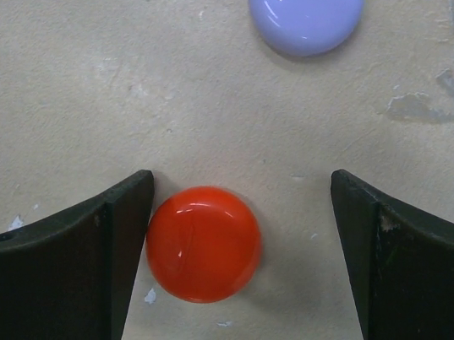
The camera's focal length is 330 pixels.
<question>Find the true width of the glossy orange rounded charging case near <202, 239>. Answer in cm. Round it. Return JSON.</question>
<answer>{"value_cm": 5}</answer>
